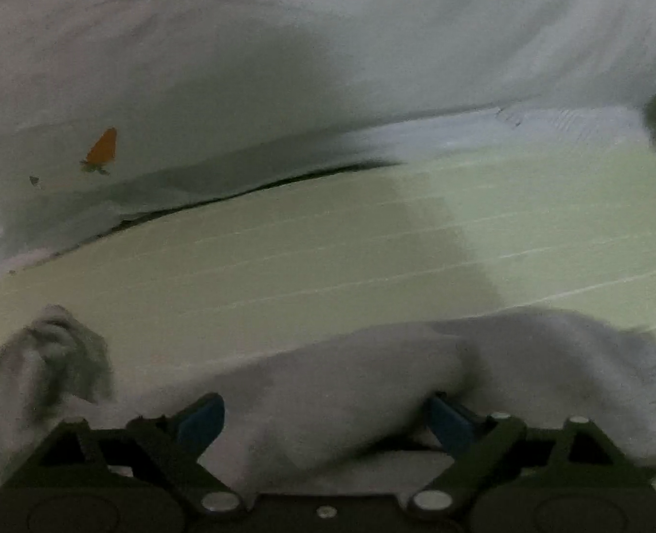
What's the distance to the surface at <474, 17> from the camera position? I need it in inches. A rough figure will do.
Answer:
Relative to the camera, the surface at <474, 17> sits at a depth of 9 in.
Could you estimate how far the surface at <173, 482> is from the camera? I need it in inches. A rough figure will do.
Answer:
In camera coordinates, the surface at <173, 482> has a depth of 2 in.
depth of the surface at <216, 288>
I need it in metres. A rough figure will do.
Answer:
Looking through the camera, the surface at <216, 288> is about 0.25 m away.
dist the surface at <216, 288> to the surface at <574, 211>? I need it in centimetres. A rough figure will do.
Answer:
The straight-line distance between the surface at <216, 288> and the surface at <574, 211> is 29 cm.
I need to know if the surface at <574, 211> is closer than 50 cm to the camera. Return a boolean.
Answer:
True
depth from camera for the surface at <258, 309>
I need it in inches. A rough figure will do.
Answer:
Relative to the camera, the surface at <258, 309> sits at a depth of 9 in.
